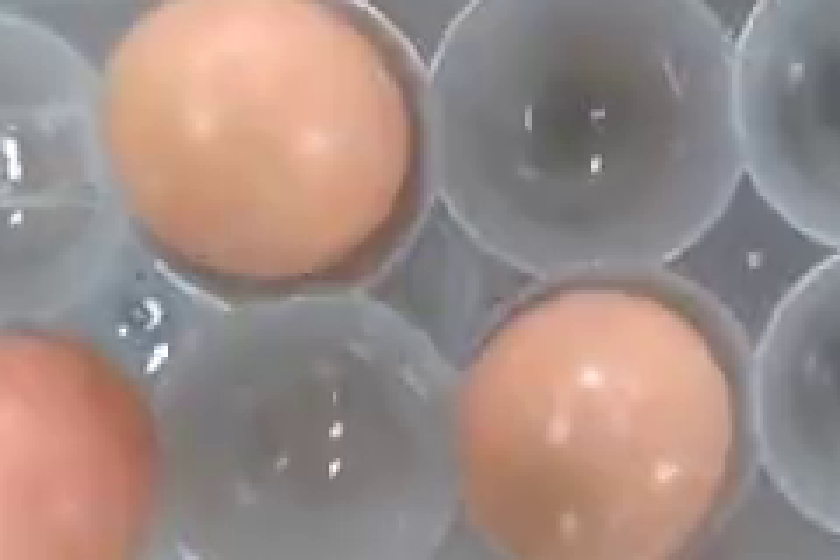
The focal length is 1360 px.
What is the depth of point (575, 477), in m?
0.194
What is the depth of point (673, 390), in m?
0.201
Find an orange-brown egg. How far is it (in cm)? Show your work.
Location: (260, 120)
Opposite edges: (106, 134), (411, 134)
Apparent size = 411 - 106 = 305 px
Real size ≈ 4.3 cm
Distance from the camera = focal length × real size / apparent size = 1360 × 4.3 / 305 = 19.2 cm
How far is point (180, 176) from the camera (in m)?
0.187
